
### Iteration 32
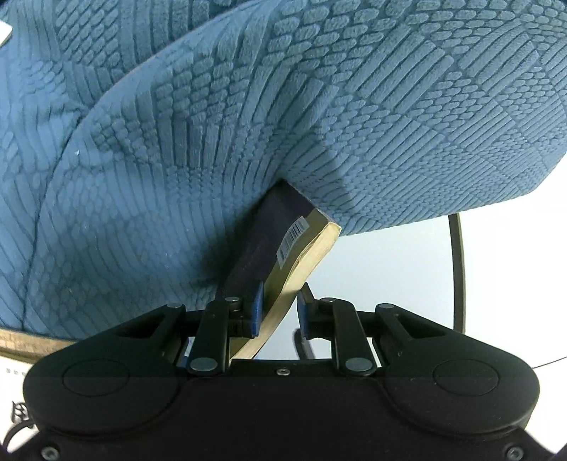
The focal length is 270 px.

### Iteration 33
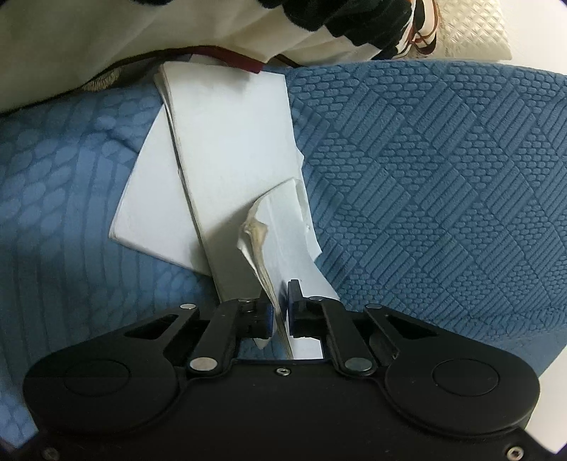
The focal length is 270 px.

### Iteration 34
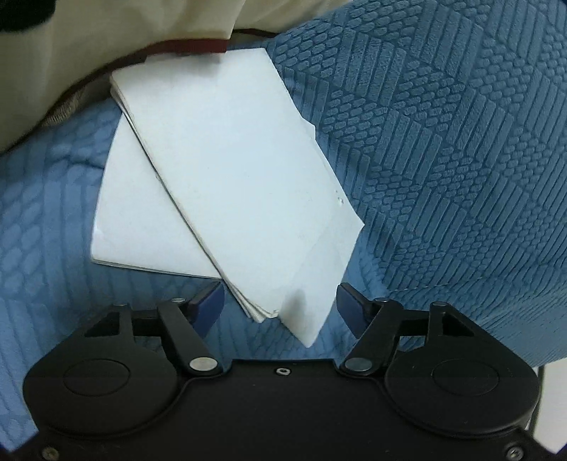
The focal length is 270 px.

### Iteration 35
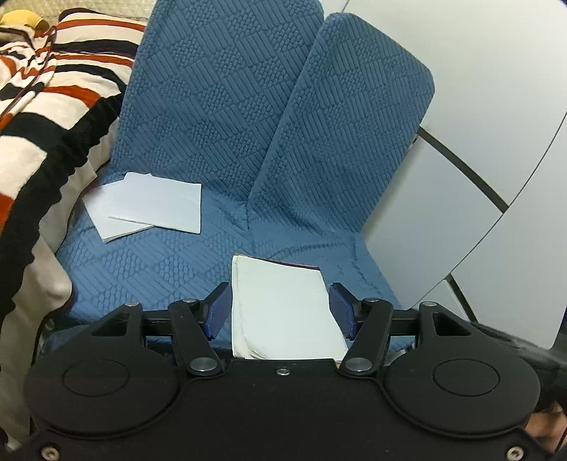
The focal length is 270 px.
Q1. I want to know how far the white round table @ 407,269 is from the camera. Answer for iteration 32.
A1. 0.438 meters

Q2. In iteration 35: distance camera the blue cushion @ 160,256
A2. 0.456 meters

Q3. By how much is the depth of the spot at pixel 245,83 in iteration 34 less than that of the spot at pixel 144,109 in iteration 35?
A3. 0.292 meters

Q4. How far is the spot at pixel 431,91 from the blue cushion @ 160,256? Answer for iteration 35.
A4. 0.753 meters

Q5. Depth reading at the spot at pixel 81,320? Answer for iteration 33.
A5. 0.101 meters

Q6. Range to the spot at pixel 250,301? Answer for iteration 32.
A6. 0.108 meters

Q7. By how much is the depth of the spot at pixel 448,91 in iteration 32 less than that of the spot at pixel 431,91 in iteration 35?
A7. 0.408 meters

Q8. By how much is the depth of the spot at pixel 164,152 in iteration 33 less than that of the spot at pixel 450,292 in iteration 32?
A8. 0.248 meters

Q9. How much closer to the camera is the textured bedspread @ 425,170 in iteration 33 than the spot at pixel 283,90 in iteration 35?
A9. 0.253 meters

